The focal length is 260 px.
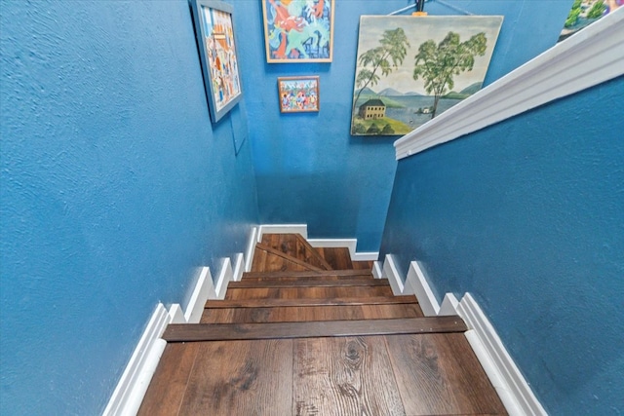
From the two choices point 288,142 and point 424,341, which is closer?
point 424,341

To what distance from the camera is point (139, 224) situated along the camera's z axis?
0.71 m

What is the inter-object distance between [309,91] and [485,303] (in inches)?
79.2

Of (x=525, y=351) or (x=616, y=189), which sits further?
(x=525, y=351)

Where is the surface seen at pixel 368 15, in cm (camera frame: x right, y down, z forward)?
(42, -145, 195)

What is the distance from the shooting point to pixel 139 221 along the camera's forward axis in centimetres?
71

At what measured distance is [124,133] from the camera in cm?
65

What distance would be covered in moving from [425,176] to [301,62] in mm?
1443

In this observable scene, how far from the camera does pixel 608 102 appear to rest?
49 centimetres

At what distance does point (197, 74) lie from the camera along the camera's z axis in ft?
3.75

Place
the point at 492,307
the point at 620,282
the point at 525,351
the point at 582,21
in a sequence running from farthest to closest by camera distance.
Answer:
1. the point at 582,21
2. the point at 492,307
3. the point at 525,351
4. the point at 620,282

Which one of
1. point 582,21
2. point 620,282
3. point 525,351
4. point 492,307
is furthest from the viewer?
point 582,21

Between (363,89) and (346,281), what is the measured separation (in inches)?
62.7

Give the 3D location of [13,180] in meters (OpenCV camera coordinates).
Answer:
(-0.44, -0.04, 0.39)

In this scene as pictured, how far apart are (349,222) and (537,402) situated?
2.44 metres

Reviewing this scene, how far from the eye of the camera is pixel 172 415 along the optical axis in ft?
2.15

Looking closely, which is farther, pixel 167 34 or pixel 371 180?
pixel 371 180

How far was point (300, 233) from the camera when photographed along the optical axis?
3.07m

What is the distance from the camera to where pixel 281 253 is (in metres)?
2.58

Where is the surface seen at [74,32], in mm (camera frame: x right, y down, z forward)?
(-457, -338, 500)

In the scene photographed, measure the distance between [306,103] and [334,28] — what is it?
1.94 feet

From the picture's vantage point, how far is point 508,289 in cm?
74

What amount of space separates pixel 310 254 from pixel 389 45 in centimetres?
203
